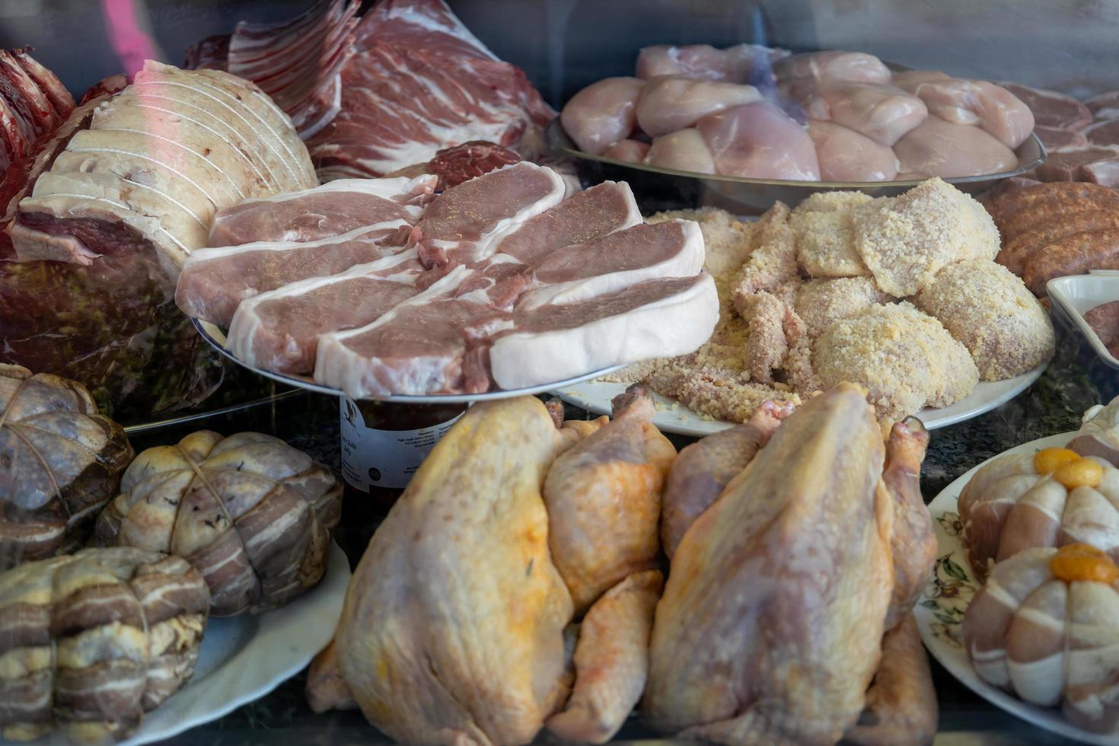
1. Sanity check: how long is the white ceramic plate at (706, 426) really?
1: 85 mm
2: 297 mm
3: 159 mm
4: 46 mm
2: 297 mm
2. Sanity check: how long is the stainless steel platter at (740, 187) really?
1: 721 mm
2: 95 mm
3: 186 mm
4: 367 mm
4: 367 mm
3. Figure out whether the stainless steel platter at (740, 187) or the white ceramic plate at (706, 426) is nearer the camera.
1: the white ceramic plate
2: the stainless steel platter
1: the white ceramic plate
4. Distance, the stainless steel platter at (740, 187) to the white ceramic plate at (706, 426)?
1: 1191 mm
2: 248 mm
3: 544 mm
2: 248 mm
